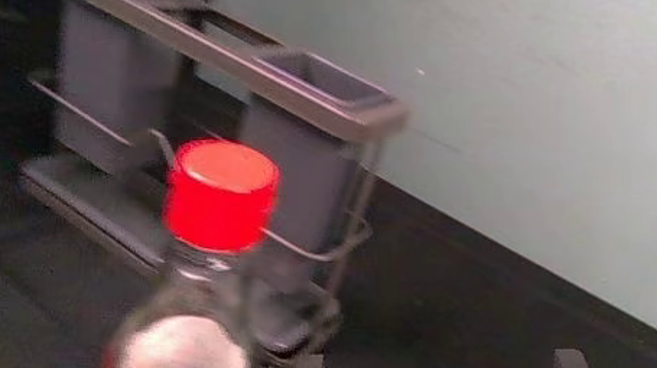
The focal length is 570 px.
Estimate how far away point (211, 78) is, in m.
1.05
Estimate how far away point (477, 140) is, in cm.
85.4
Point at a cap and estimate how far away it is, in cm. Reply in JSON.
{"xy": [223, 182], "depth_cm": 15.6}
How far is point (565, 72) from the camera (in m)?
0.77
